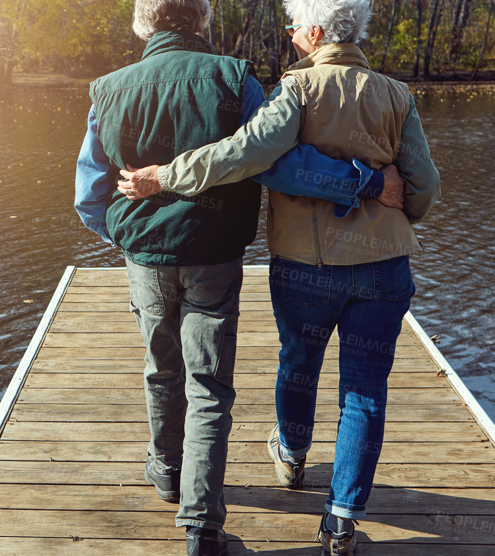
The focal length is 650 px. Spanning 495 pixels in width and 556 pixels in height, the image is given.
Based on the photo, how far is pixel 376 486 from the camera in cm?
274

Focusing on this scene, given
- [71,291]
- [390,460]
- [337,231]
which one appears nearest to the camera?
[337,231]

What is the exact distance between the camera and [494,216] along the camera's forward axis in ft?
31.0

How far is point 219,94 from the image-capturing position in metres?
2.02

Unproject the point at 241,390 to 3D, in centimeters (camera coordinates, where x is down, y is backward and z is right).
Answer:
(62, -363, -3)

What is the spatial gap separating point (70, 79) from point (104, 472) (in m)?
28.8

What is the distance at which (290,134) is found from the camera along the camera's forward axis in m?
2.00

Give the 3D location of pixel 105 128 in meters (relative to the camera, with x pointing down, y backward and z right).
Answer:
(-0.49, -2.17, -0.47)

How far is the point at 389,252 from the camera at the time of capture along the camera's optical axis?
2.12m

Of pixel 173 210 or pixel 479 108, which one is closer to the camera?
pixel 173 210

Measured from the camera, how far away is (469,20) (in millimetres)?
33789

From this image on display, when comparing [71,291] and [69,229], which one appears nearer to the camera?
[71,291]

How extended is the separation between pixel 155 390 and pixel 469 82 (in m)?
29.9

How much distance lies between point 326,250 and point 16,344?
14.0ft

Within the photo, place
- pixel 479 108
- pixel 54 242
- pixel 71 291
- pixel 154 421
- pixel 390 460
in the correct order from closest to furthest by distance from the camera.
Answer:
pixel 154 421
pixel 390 460
pixel 71 291
pixel 54 242
pixel 479 108

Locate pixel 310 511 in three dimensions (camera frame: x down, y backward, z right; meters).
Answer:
(0.92, -2.57, 0.25)

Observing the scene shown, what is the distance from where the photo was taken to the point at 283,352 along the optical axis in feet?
7.91

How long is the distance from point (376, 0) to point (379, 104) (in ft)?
111

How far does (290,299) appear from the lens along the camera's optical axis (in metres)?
2.22

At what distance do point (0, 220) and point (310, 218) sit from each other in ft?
26.2

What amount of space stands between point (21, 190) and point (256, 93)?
9540 millimetres

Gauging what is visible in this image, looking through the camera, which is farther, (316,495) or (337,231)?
(316,495)

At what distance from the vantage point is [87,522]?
2.50m
